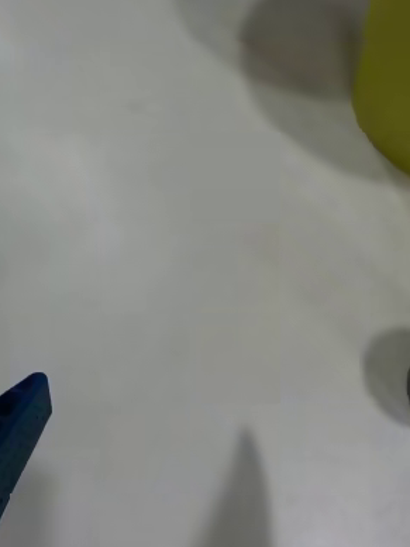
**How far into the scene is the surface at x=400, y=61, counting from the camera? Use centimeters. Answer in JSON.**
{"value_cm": 29.7}

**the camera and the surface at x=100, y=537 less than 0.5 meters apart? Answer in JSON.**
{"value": true}

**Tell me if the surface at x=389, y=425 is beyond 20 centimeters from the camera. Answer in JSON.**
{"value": true}

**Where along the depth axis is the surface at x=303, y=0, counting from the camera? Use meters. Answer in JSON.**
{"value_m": 0.425}

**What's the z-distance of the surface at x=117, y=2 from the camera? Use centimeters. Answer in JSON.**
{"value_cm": 41.5}

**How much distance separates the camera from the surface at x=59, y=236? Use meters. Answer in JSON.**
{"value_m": 0.324}

